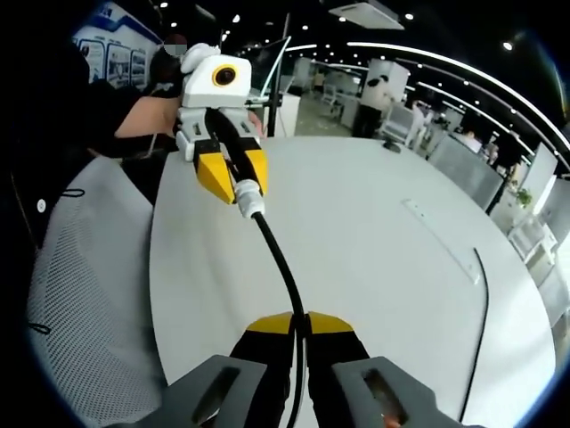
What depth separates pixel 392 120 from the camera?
7.082ft

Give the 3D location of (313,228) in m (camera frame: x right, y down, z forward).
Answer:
(0.038, 0.013, 0.330)

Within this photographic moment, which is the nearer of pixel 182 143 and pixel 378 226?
pixel 182 143

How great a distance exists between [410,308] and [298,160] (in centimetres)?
45.4

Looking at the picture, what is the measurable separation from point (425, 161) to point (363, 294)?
0.936 m

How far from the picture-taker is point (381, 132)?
7.665ft

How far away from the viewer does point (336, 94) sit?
3.655m

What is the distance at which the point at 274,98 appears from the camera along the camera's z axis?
0.635m

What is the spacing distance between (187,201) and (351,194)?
14.34 inches

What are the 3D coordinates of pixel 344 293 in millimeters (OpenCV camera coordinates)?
(73, 102, 245)

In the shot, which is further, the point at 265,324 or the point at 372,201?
the point at 372,201

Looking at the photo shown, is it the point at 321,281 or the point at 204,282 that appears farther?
the point at 321,281

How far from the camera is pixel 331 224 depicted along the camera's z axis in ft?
1.132

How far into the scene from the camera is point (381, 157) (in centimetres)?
66.8

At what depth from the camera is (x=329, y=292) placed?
0.245m

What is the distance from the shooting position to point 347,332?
7.7 centimetres

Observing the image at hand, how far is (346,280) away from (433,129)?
5438 millimetres

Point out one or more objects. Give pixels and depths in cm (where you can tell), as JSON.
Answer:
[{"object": "gland", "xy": [251, 208], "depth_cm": 13.6}, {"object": "cable", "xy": [283, 268]}]
